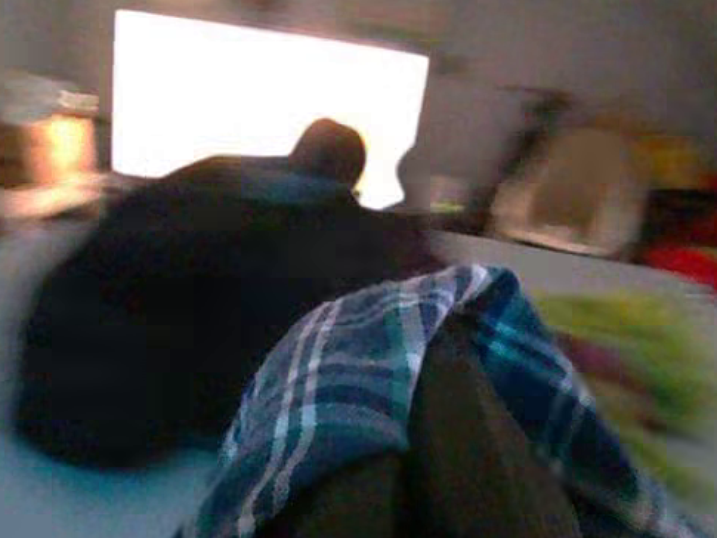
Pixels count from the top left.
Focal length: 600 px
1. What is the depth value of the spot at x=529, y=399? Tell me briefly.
Around 0.093 m.
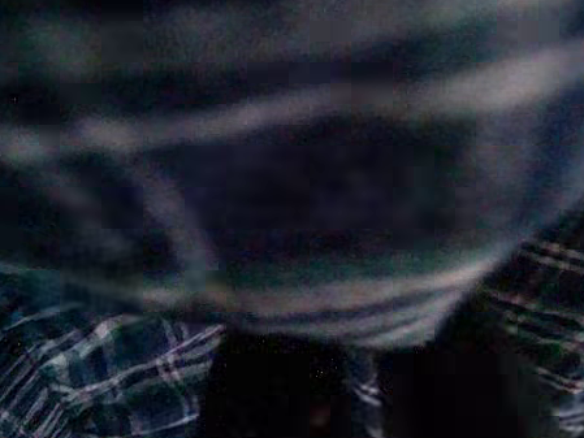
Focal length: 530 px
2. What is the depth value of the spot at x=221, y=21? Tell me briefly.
Around 0.067 m.
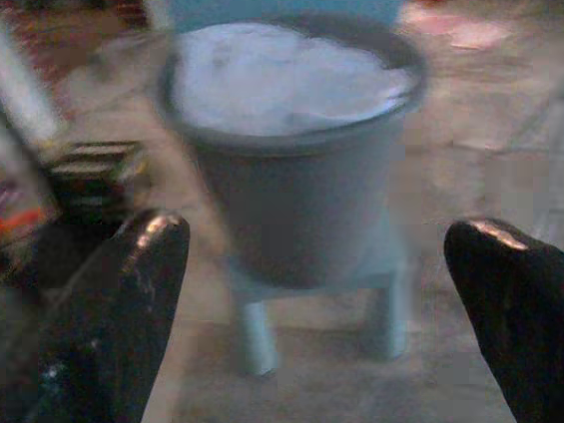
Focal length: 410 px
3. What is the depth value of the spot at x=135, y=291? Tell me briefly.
Around 0.070 m.
